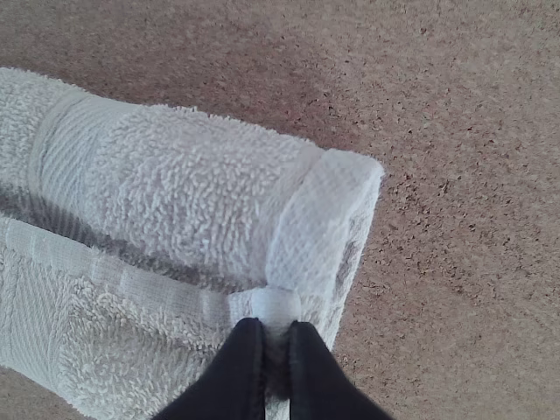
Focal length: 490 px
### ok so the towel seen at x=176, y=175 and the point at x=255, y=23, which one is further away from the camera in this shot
point at x=255, y=23

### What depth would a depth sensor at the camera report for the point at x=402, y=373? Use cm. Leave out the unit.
13.6

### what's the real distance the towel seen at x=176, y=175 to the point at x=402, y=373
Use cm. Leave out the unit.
8.8

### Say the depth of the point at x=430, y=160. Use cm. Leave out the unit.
13.0

